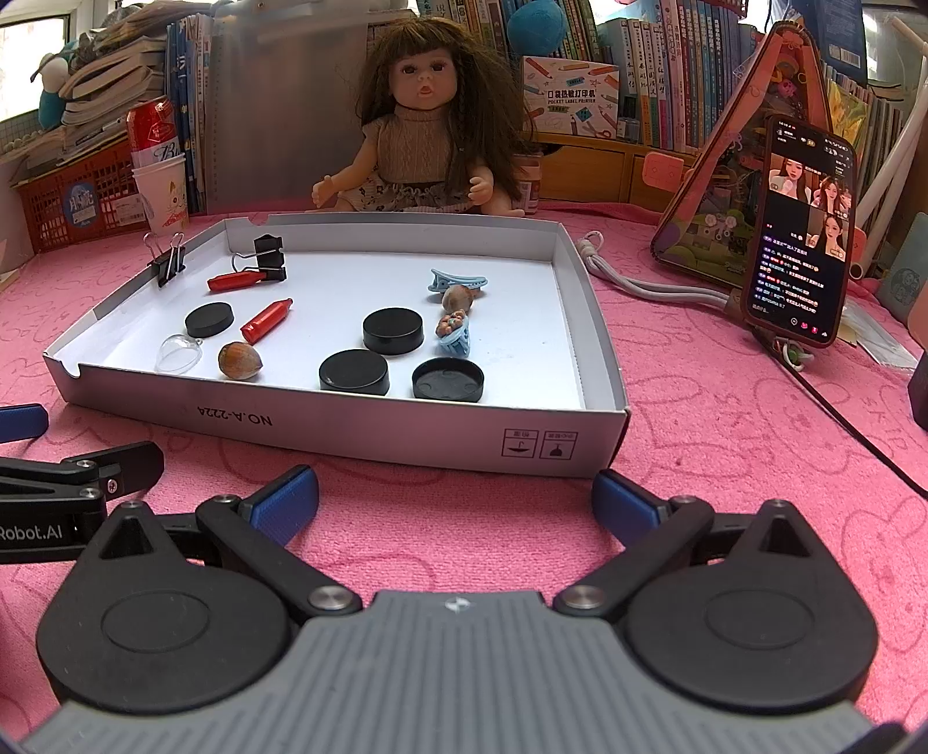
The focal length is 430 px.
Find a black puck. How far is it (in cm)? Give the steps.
Pixel: (446, 378)
Edge pixels: (412, 376), (483, 381)
Apparent size = sqrt((483 - 412)^2 + (381 - 376)^2) = 71 px
Physical size ≈ 3.5 cm
Depth = focal length * physical size / apparent size = 430 * 3.5 / 71 = 21.2 cm
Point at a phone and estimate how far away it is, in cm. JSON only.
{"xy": [797, 268], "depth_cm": 22.8}
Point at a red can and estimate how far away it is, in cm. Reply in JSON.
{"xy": [152, 131], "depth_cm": 36.7}
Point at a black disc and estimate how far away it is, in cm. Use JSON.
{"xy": [207, 320], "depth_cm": 24.4}
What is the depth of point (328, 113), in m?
0.453
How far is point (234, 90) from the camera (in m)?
0.426
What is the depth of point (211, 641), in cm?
4.2
